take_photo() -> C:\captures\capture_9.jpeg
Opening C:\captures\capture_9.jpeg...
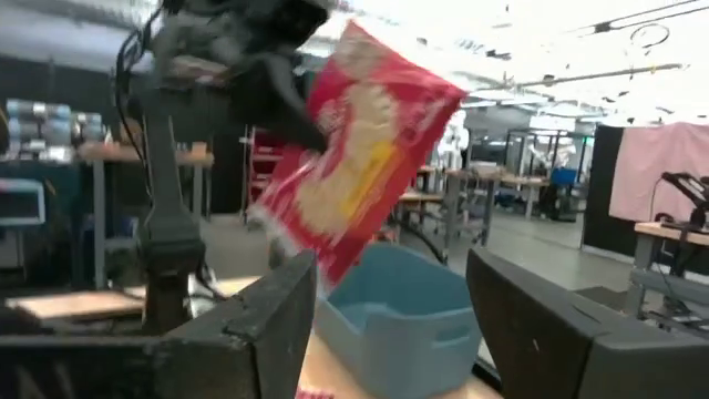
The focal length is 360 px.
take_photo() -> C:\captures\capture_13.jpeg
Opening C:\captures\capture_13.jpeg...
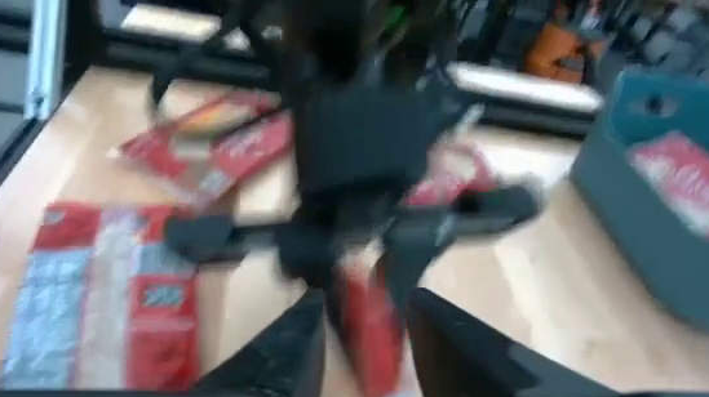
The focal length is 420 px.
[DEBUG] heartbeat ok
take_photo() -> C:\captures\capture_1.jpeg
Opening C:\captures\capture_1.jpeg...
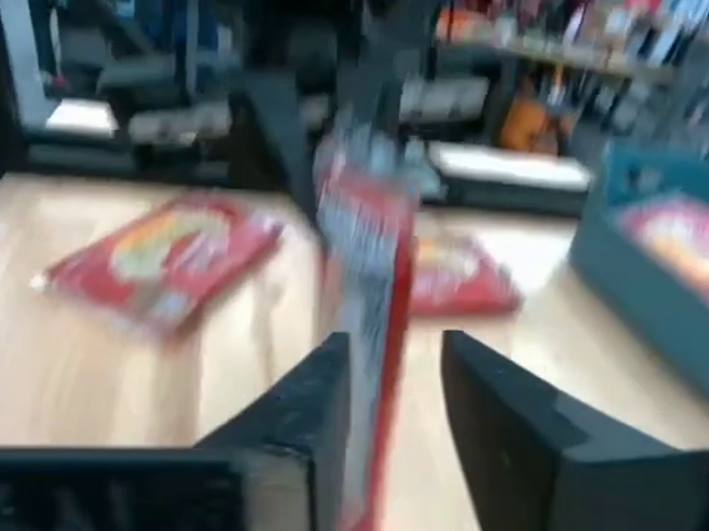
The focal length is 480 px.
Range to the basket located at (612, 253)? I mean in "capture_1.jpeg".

443 millimetres.

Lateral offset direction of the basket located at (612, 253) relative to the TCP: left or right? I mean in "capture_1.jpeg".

Right.

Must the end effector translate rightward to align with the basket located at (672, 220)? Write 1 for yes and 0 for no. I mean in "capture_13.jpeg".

1

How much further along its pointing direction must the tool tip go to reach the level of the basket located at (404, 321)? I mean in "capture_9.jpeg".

207 millimetres.

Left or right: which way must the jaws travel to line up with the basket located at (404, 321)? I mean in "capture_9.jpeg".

Right.

